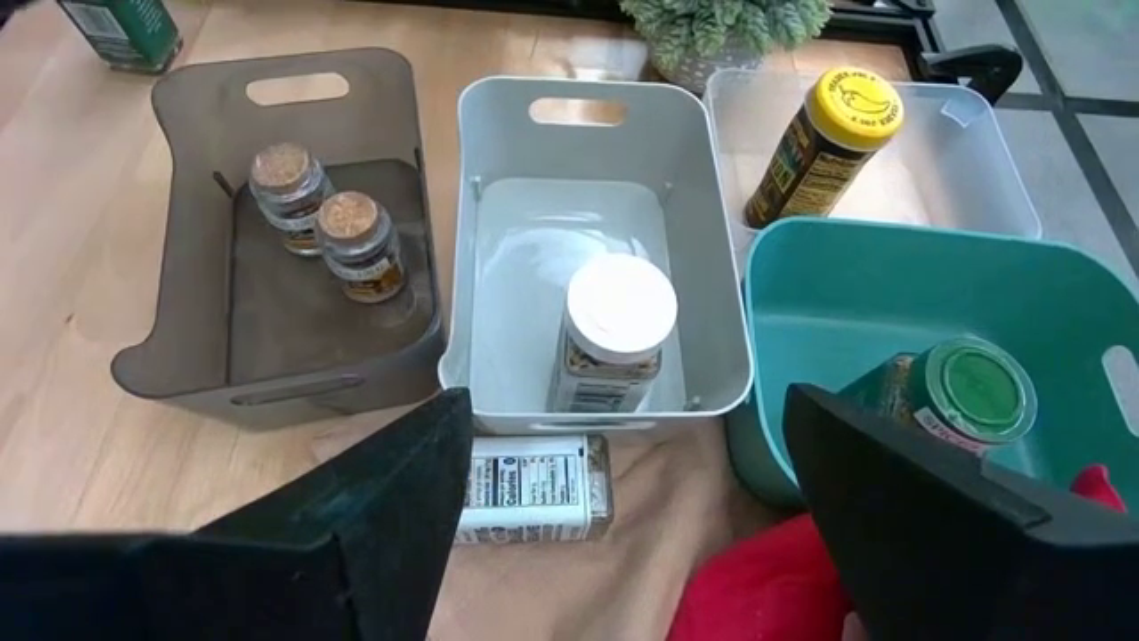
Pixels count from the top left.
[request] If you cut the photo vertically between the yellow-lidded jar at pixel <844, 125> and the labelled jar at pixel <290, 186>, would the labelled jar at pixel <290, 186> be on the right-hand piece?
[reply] No
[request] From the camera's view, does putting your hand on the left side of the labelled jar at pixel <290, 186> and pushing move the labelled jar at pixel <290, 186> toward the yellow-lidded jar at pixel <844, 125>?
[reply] Yes
